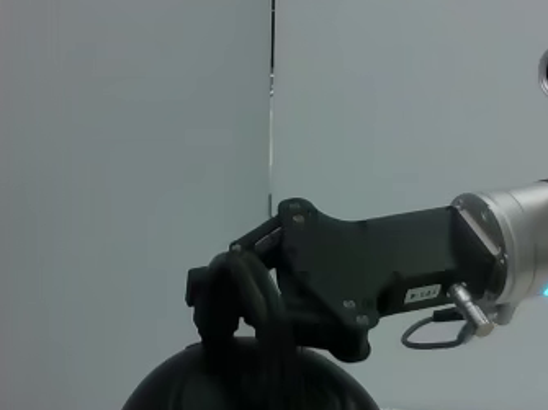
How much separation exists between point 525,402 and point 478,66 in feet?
0.983

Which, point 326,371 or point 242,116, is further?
point 242,116

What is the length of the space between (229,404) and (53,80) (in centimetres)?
38.1

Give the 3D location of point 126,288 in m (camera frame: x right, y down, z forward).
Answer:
(-0.118, 0.067, 0.790)

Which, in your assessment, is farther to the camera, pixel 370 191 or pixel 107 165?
pixel 370 191

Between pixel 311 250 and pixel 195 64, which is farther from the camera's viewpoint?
pixel 195 64

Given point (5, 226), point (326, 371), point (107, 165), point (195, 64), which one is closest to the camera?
point (326, 371)

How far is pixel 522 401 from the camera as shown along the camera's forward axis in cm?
90.2

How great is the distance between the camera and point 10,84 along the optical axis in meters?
0.674

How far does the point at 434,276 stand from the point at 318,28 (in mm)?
547

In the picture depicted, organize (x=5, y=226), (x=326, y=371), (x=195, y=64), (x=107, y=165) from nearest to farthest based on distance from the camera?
(x=326, y=371) < (x=5, y=226) < (x=107, y=165) < (x=195, y=64)

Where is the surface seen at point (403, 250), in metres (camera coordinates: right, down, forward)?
(0.060, 0.022, 0.472)

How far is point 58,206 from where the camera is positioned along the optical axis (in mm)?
718

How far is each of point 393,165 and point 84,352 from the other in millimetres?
356

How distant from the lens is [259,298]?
1.287 feet

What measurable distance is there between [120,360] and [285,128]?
319 mm

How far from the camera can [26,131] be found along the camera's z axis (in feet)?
2.261

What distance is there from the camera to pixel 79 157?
2.420ft

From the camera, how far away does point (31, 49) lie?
0.692 meters

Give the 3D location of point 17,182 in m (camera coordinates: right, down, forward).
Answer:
(-0.178, -0.016, 0.680)

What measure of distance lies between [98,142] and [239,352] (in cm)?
37.6

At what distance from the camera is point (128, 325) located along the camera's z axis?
31.20 inches

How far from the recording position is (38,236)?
0.700 meters
